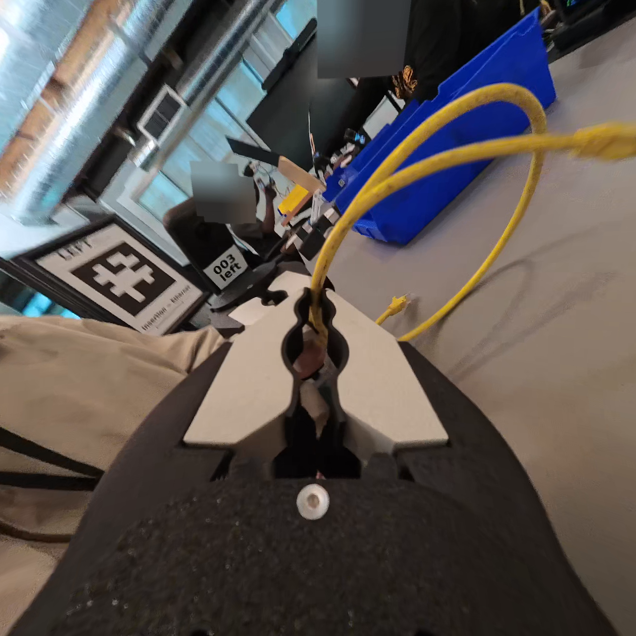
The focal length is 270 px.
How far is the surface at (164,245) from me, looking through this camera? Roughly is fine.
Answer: roughly 482 cm
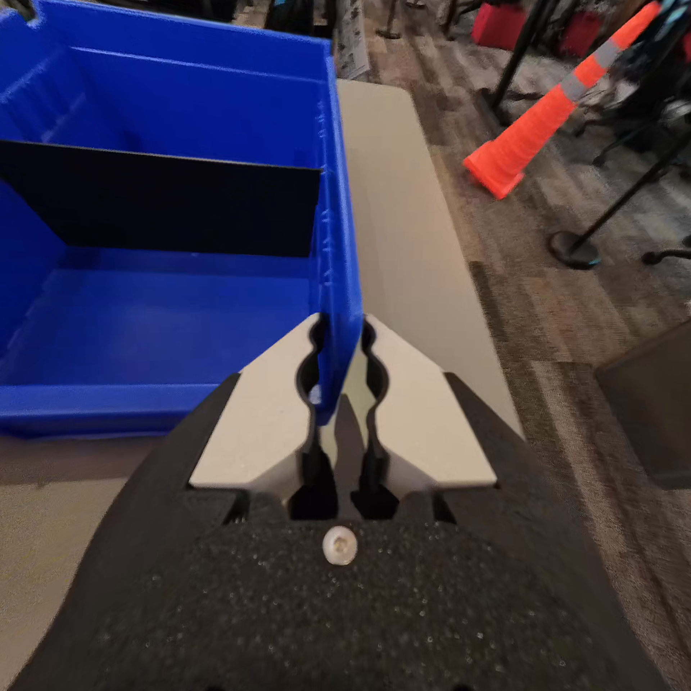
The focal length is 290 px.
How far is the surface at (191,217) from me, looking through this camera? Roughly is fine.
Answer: roughly 21 cm
